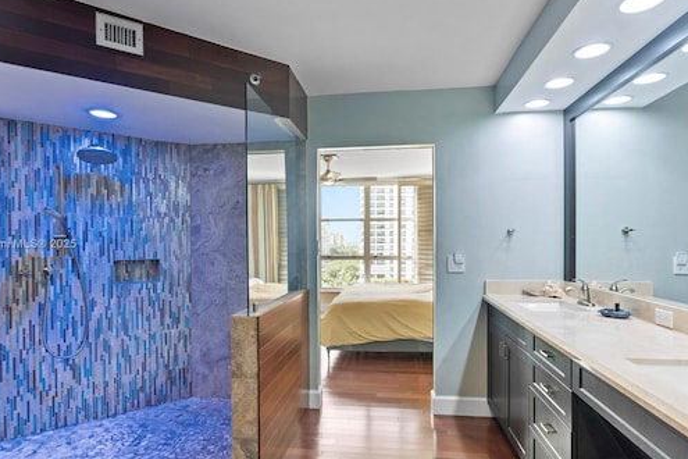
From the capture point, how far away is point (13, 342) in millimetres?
2577

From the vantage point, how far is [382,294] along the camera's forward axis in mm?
4793

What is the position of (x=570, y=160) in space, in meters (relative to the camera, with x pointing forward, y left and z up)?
(2.94, -1.66, 0.50)

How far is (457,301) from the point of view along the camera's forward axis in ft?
10.3

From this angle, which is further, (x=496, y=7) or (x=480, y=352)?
(x=480, y=352)

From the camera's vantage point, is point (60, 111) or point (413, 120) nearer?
point (60, 111)

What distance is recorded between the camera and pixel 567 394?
1.67 metres

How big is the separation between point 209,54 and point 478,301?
2.57 meters

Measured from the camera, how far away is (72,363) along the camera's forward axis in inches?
111

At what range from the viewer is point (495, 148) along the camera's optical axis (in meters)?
3.13

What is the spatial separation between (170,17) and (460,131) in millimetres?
2137

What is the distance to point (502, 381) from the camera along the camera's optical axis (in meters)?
2.66

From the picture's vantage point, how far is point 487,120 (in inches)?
124

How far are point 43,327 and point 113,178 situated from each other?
3.74ft

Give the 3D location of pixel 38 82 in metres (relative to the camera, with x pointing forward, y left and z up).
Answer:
(2.03, 1.54, 0.74)

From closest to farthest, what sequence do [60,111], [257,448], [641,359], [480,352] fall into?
[641,359]
[257,448]
[60,111]
[480,352]

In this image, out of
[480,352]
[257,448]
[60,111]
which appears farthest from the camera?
[480,352]

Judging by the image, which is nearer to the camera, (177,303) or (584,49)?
(584,49)

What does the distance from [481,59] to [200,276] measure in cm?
266

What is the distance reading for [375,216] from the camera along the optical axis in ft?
24.0

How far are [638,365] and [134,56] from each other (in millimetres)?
2762

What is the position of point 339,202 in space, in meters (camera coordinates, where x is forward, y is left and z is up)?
(7.37, 0.08, 0.49)

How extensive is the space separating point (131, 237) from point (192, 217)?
1.57 ft
